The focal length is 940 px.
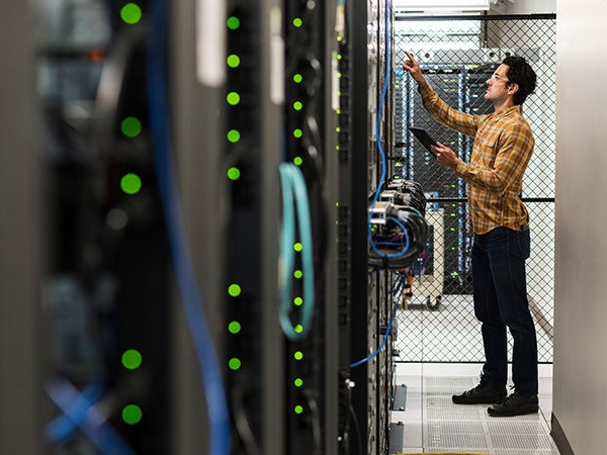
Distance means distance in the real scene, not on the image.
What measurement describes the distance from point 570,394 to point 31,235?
4275 millimetres

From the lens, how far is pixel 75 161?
637mm

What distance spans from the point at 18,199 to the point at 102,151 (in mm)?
152

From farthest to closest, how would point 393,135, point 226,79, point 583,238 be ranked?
point 393,135 → point 583,238 → point 226,79

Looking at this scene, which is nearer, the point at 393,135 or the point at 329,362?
the point at 329,362

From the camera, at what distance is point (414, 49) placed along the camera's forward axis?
687 centimetres

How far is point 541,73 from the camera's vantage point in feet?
24.6

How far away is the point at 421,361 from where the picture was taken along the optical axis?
20.7 feet

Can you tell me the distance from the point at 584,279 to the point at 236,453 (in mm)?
3316

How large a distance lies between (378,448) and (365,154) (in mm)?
1629

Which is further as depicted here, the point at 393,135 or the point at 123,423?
the point at 393,135

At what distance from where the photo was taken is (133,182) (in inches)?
25.5

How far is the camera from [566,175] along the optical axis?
4656 millimetres

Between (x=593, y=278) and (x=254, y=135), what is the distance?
3.14 metres

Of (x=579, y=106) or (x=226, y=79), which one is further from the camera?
(x=579, y=106)

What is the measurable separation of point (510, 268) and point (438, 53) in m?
2.38

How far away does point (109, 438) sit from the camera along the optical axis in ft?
2.25

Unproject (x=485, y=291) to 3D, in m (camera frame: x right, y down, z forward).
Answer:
(1.04, 0.37, 5.36)

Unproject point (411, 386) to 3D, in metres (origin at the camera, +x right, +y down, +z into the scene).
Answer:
(0.70, 1.03, 6.07)

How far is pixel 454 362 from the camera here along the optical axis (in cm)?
642

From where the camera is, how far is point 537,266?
25.8 feet

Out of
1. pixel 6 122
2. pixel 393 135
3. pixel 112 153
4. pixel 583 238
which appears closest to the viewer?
pixel 6 122

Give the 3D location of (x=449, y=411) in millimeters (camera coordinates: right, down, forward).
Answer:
(850, 1067, 5435)
